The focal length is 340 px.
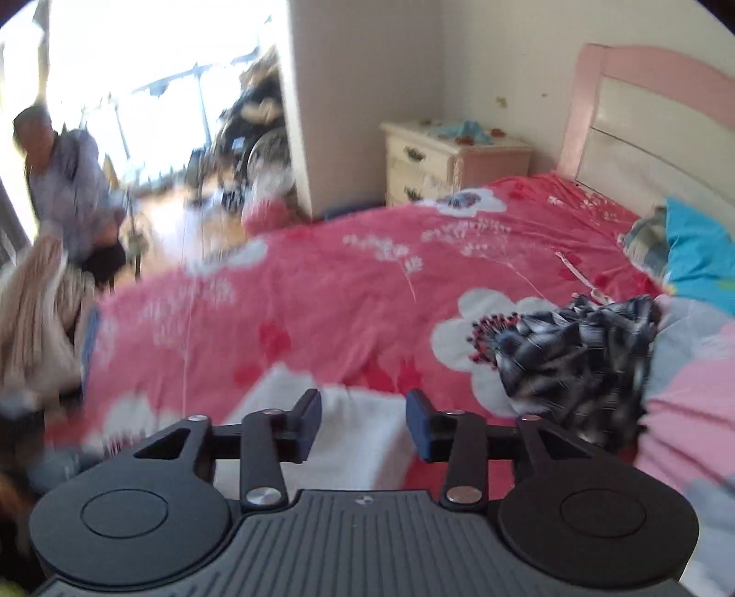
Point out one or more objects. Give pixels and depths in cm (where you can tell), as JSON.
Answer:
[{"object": "cream nightstand", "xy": [441, 156], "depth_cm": 109.5}, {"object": "pink headboard", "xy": [643, 106]}, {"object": "person", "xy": [69, 184]}, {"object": "crumpled black-and-white patterned garment", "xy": [579, 354], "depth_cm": 33.5}, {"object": "white garment", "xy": [349, 432], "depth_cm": 37.4}]

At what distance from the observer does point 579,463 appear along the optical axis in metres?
0.061

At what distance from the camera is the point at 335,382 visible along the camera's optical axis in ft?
1.462

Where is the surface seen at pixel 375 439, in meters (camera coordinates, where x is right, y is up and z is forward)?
(0.012, -0.139, 0.360)

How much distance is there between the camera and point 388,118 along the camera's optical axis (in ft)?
4.892

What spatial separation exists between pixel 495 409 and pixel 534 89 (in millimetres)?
1261

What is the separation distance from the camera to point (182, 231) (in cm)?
195.8

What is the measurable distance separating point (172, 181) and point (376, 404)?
3.099 metres

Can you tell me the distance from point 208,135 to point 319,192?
1.774 metres

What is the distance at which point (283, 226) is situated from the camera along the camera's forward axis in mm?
1753

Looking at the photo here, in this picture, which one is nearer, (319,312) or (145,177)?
(319,312)

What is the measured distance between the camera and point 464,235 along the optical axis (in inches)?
27.34

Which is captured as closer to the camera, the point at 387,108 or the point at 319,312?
the point at 319,312

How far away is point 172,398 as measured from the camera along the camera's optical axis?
0.427m

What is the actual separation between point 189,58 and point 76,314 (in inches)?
111.88

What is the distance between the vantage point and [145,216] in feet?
7.328

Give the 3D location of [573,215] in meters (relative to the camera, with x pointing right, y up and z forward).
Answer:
(0.536, 0.253, 0.736)

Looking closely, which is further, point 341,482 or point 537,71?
point 537,71
